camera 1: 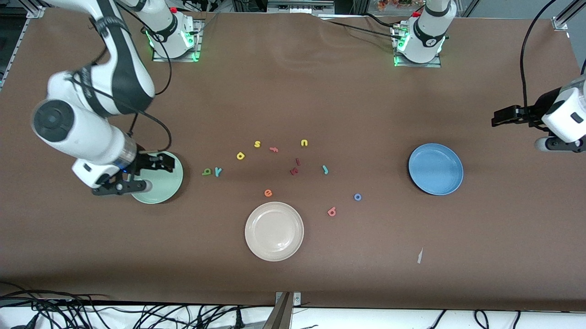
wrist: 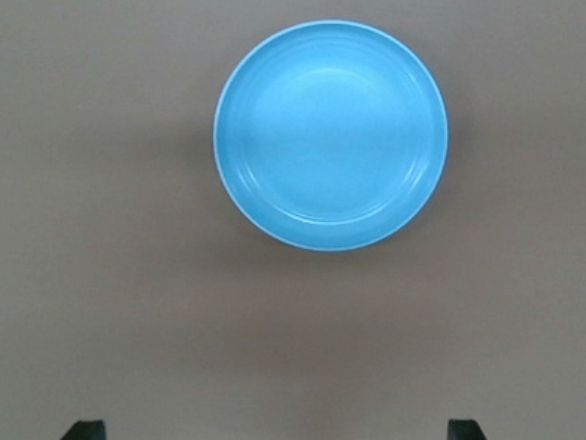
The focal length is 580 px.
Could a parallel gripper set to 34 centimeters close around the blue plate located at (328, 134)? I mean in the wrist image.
yes
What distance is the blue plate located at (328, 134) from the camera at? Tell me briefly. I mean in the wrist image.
About 50.2 centimeters from the camera.
